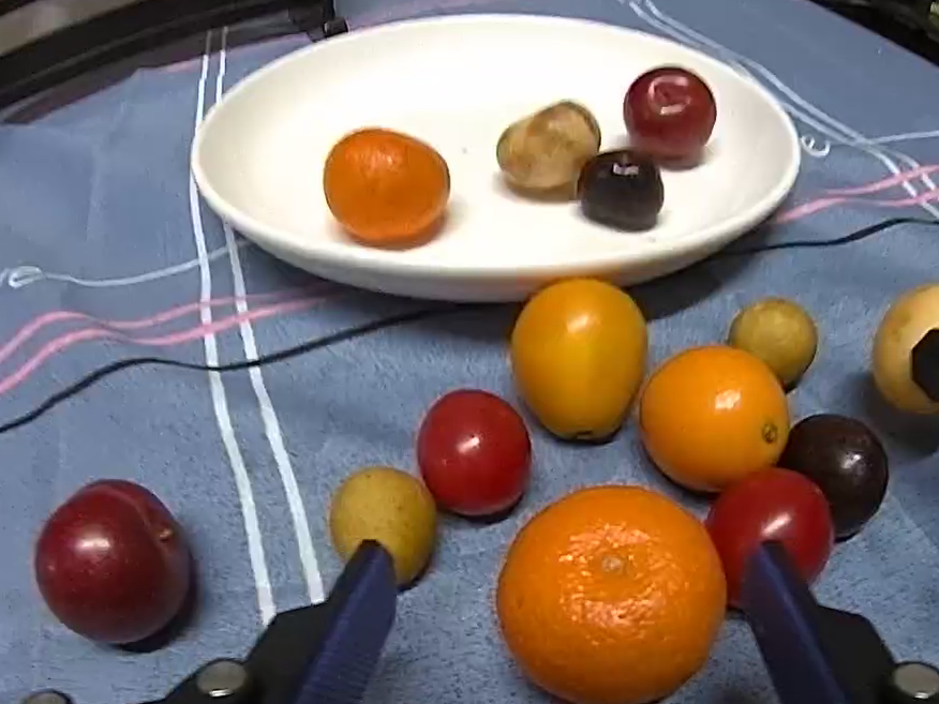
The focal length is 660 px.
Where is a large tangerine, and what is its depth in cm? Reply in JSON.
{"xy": [612, 595], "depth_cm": 11.4}
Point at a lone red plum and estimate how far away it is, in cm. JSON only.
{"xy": [114, 563], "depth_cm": 11.2}
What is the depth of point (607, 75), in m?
0.33
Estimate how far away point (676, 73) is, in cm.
25.8
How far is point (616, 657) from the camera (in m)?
0.11
